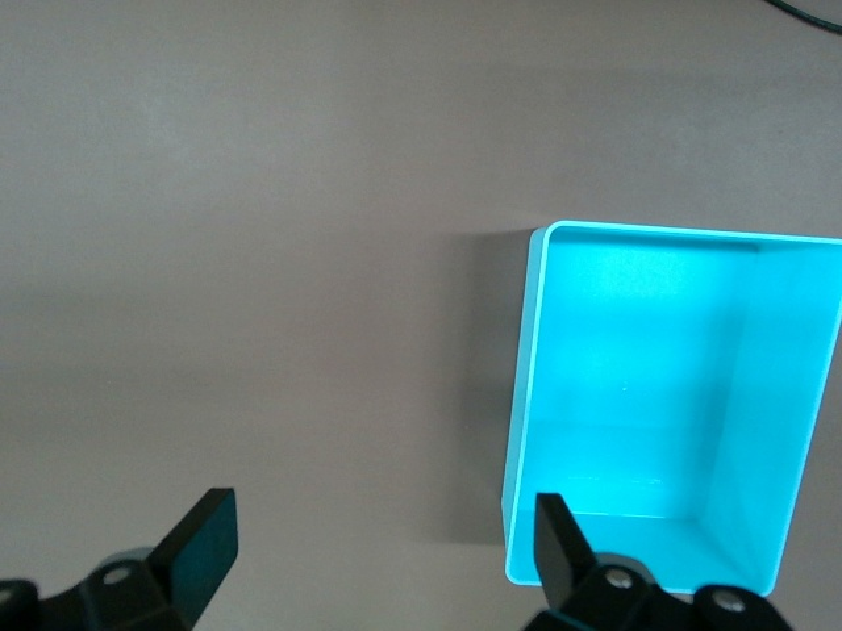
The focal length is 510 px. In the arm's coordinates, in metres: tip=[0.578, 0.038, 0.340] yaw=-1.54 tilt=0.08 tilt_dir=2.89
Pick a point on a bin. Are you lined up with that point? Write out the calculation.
Bin: pixel (526, 383)
Spot straight below the gripper: (417, 312)
Gap right in the picture ≈ 0.093 m
Gap up in the picture ≈ -0.046 m
Picture right, in the arm's axes = (cos(yaw), sin(yaw)) = (cos(-1.54), sin(-1.54)) = (0.031, -1.000)
Picture up, in the arm's axes = (-sin(yaw), cos(yaw)) = (1.000, 0.031)
Move = gap right × picture right + gap up × picture up = 0.093 × (0.031, -1.000) + (-0.046) × (1.000, 0.031) = (-0.043, -0.094) m
New position = tip + move = (0.578, 0.038) + (-0.043, -0.094) = (0.535, -0.056) m
Distance to move = √((-0.043)² + (-0.094)²) = 0.103 m
Lined up (within 0.02 m)? 0.103 ≥ 0.02, so no
